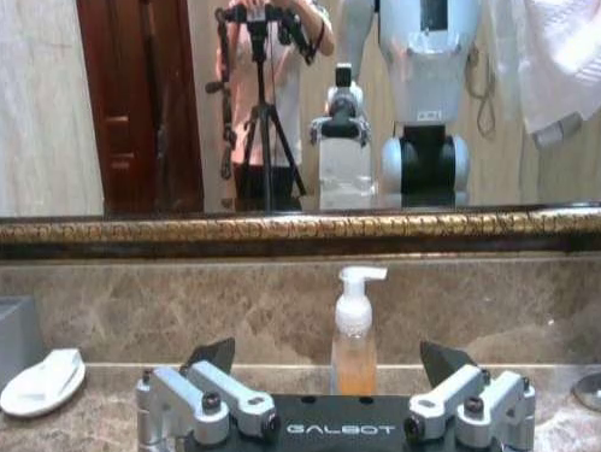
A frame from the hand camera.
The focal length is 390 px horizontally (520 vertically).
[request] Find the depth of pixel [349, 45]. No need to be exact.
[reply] 45 inches
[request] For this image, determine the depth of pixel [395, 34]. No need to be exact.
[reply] 44 inches
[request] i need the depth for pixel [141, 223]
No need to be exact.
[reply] 22 inches
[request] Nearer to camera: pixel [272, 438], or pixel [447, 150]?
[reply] pixel [272, 438]
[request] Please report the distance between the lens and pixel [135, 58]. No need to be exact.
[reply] 73 inches
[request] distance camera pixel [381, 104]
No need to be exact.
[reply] 69 inches
